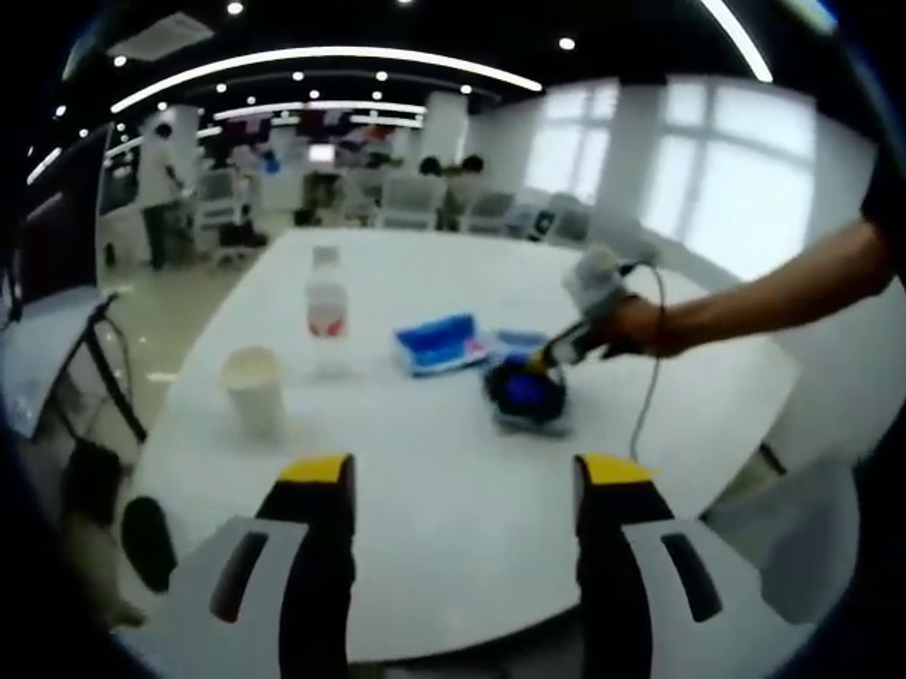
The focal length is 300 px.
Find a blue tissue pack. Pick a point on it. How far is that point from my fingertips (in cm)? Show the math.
Where the fingertips would meet: at (457, 449), depth ≈ 12.4 cm
Blue tissue pack: at (445, 345), depth ≈ 45.8 cm
Forward = object depth - fingertip depth = 45.8 - 12.4 = 33.4 cm
Right of the fingertips ≈ -2.5 cm
Down from the fingertips ≈ -3.2 cm
Distance = √(forward² + right² + down²) = √(33.4² + (-2.5)² + (-3.2)²) = 33.6 cm
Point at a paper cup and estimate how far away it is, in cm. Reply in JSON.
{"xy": [249, 378], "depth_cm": 24.9}
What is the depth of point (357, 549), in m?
0.20
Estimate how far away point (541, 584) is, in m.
0.19
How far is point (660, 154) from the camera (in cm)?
204.9
